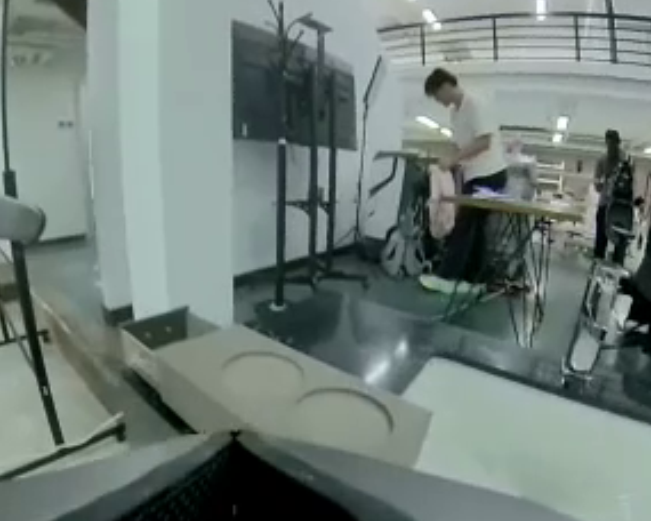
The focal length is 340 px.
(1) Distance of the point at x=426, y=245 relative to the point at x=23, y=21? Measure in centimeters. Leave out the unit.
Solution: 422.1
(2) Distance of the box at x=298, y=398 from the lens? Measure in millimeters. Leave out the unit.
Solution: 293
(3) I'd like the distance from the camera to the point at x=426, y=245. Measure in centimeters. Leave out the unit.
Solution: 320.0
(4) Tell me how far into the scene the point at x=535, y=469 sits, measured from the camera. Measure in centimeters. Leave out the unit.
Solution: 33.6
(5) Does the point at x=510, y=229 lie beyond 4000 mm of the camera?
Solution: no
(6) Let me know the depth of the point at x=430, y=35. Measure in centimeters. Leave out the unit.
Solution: 603.9
